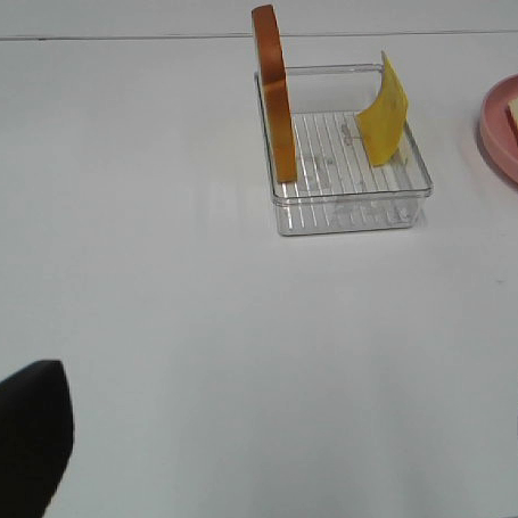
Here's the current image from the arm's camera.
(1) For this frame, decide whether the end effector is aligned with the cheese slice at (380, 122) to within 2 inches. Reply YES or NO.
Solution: NO
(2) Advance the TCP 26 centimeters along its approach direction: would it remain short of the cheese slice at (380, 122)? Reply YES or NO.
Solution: YES
